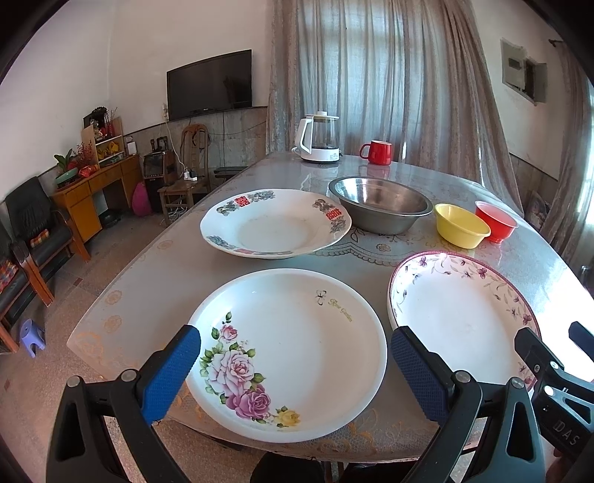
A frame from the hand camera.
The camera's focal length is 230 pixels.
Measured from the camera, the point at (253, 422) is 0.11 meters away.
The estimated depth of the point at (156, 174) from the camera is 2.06 meters.
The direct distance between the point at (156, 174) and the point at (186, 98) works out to 0.89 meters.
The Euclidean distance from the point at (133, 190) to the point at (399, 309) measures 2.99 meters.
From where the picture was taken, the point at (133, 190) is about 2.17 meters away.
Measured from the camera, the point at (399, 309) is 0.20 meters away.
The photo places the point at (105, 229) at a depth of 2.04 meters.
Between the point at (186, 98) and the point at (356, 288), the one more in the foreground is the point at (356, 288).
